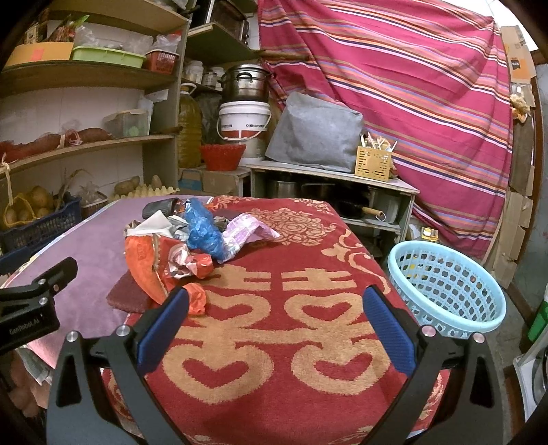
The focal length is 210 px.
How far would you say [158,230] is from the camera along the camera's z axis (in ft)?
0.945

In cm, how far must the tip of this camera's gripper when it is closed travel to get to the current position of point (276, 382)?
9.6

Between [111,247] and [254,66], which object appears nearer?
[111,247]

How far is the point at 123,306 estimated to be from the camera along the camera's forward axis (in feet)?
0.603

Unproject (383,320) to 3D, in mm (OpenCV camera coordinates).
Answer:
(51, 46, 84)

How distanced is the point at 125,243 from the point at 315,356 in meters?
0.249

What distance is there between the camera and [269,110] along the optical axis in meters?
1.095

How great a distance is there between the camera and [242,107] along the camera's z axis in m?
0.999

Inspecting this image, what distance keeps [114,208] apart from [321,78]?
123.8 centimetres

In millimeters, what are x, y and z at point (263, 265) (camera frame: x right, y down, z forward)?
(-18, 61, 310)

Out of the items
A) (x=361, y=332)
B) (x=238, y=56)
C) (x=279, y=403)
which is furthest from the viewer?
(x=238, y=56)

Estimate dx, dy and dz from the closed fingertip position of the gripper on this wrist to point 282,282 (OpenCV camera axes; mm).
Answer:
(8, 40, 143)

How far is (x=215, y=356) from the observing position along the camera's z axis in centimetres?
16.0

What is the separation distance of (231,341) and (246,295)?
7.1 centimetres

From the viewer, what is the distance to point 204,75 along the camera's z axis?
41.85 inches

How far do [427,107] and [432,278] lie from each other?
111.0 centimetres

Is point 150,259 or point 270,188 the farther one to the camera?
point 270,188

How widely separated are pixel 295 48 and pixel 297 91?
1.056 feet

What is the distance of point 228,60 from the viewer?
110.3 cm

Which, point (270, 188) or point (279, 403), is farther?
point (270, 188)

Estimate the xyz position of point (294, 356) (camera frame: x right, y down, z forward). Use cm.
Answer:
(1.8, 12.1, 16.7)

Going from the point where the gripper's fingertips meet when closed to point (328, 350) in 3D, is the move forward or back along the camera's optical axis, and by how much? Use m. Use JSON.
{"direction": "forward", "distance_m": 0.045}

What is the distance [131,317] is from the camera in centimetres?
18.1

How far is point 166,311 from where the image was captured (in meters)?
0.083

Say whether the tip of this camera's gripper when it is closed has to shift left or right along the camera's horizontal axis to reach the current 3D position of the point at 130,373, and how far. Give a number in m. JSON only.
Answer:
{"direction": "left", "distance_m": 0.047}

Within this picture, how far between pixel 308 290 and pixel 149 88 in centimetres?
117.1

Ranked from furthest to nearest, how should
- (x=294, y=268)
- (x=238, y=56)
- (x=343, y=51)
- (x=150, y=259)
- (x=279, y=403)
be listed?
(x=238, y=56) > (x=343, y=51) > (x=294, y=268) > (x=150, y=259) > (x=279, y=403)
